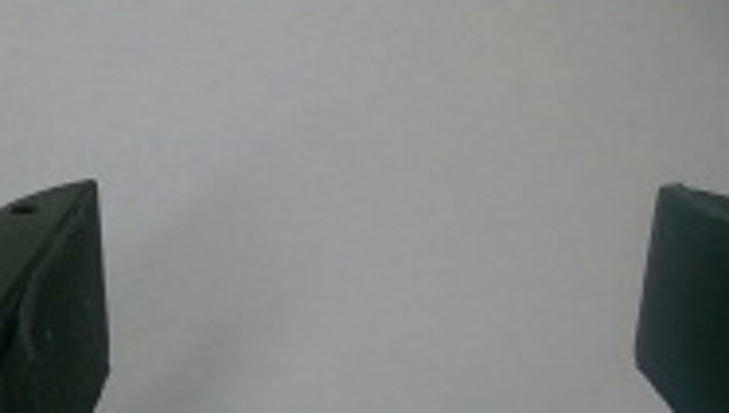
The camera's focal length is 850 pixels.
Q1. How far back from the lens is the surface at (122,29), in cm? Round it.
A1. 19 cm

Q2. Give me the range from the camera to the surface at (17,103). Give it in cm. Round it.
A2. 17 cm

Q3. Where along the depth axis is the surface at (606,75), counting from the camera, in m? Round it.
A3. 0.25 m

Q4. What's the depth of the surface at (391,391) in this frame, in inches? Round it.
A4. 7 in

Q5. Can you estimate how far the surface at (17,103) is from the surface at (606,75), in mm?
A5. 165 mm

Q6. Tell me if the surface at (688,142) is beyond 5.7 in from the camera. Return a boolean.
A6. true

